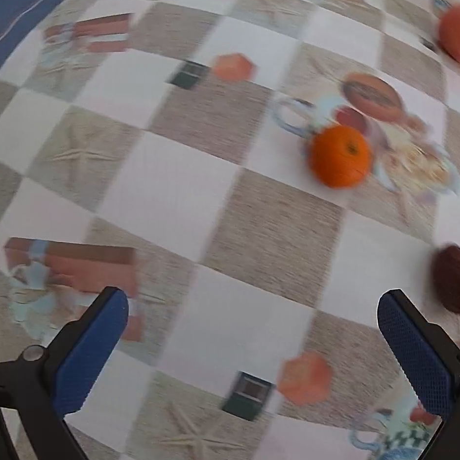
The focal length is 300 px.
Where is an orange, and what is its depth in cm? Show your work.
Pixel: (339, 153)
Endpoints: (340, 125), (340, 187)
Size in pixels = 187 − 125 = 62 px
True size ≈ 3.4 cm
Distance = focal length × true size ÷ size in pixels = 300 × 3.4 ÷ 62 = 16.5 cm
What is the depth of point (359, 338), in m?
0.15
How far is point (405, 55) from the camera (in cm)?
22.3
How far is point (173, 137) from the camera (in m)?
0.18
